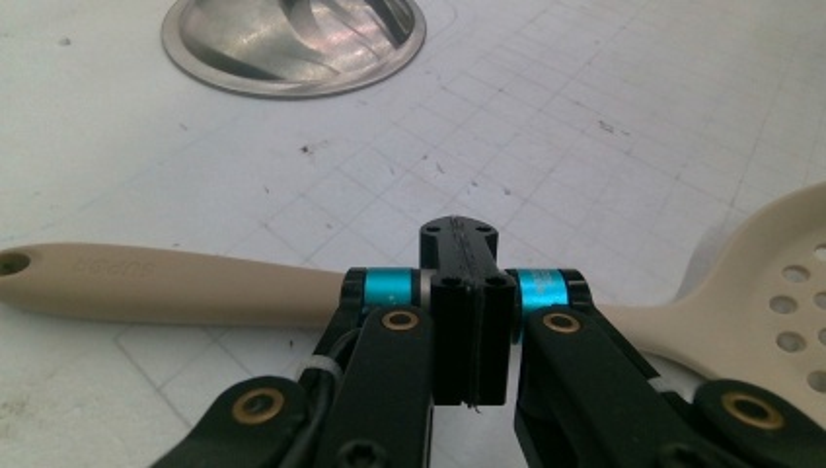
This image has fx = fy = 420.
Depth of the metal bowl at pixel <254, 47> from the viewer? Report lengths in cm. 22.2
